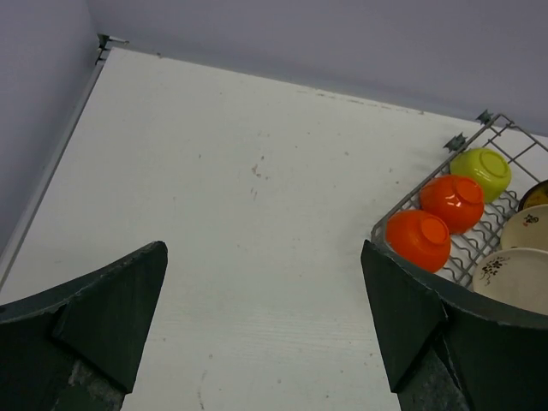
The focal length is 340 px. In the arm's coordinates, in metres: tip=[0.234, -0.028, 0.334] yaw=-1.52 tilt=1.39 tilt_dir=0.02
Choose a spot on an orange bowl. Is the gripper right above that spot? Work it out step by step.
Orange bowl: at (417, 235)
Spot straight below the gripper: (219, 357)
Offset right in the image ≈ 0.276 m
Offset up in the image ≈ 0.168 m
Image right, in the arm's axes = (cos(yaw), sin(yaw)) = (cos(-1.52), sin(-1.52)) = (0.051, -0.999)
Image up, in the arm's axes = (-sin(yaw), cos(yaw)) = (0.999, 0.051)
Move = offset right · image right + offset up · image up = 0.276 · (0.051, -0.999) + 0.168 · (0.999, 0.051) = (0.182, -0.267) m
New position = tip + move = (0.234, -0.028) + (0.182, -0.267) = (0.416, -0.295) m
Distance to move = √(0.182² + (-0.267)²) = 0.323 m
Lined up (within 0.02 m)? 0.323 ≥ 0.02, so no
